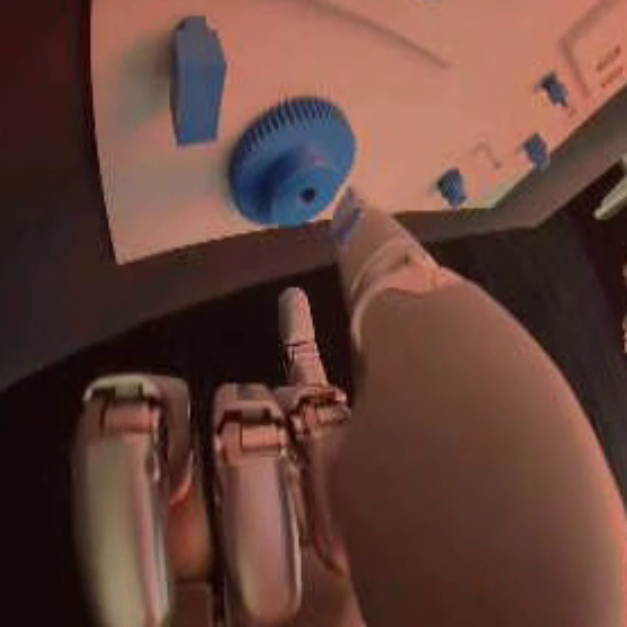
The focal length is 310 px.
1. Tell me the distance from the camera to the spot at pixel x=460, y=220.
Its depth is about 356 mm.
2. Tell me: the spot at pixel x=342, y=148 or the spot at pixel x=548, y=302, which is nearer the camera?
I'd say the spot at pixel x=342, y=148.
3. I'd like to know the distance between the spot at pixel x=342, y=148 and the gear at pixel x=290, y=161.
That's roughly 27 mm.
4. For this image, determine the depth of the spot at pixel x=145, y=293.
Around 185 mm.
